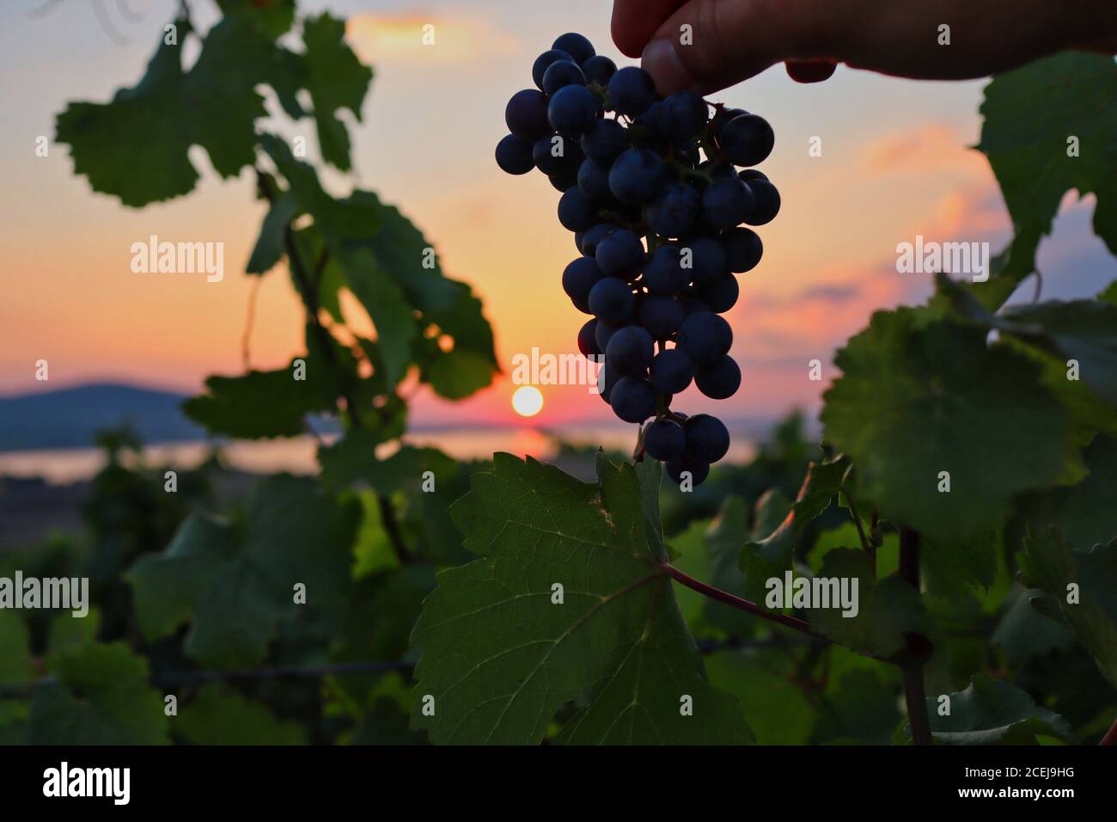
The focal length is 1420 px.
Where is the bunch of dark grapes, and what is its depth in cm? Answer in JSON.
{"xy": [647, 231], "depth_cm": 46.1}
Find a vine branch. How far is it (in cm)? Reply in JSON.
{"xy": [915, 660], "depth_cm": 41.6}
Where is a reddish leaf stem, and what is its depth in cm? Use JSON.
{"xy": [738, 601], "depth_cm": 43.9}
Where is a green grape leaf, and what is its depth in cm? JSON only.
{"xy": [572, 639], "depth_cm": 46.4}
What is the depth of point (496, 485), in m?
0.46
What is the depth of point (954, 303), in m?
0.37
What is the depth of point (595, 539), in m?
0.47
